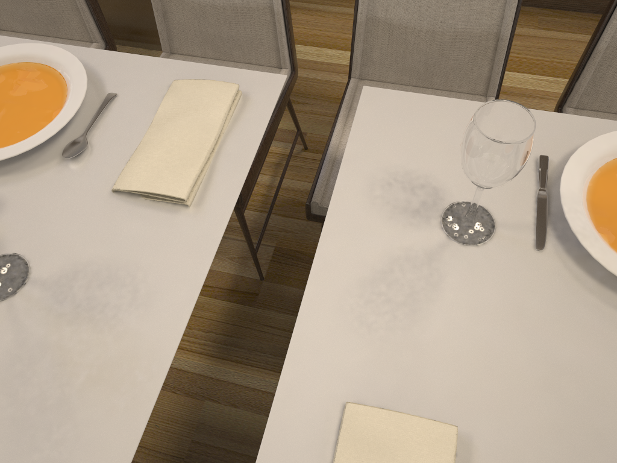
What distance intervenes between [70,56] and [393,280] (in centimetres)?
78

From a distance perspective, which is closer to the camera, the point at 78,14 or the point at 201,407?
the point at 201,407

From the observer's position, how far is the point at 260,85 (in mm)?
1037

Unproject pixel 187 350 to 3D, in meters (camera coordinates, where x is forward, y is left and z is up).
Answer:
(1.53, 0.35, -0.41)

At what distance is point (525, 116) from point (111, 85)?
780mm

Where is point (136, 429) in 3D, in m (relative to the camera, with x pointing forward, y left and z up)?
(0.69, 0.22, -0.28)

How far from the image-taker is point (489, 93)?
1387 mm

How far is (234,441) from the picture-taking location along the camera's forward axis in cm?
139

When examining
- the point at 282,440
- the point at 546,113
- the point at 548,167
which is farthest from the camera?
the point at 546,113

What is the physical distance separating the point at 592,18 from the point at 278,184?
5.26 ft

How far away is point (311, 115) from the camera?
6.66 ft

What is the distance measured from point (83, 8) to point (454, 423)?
1.45 m

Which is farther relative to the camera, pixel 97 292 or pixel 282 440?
pixel 97 292

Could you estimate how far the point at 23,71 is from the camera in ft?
3.50

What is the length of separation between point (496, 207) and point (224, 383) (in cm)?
95

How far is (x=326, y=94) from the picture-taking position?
6.86 ft

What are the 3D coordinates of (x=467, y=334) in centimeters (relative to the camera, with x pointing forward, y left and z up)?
(74, -22, -17)

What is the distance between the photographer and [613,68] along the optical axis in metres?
1.26

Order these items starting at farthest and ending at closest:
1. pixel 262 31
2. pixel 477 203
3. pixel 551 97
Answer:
pixel 551 97
pixel 262 31
pixel 477 203

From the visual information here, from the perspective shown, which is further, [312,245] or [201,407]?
[312,245]

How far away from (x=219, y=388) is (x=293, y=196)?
0.67m

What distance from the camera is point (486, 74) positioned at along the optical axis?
136cm

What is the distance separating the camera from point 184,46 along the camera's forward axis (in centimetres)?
154
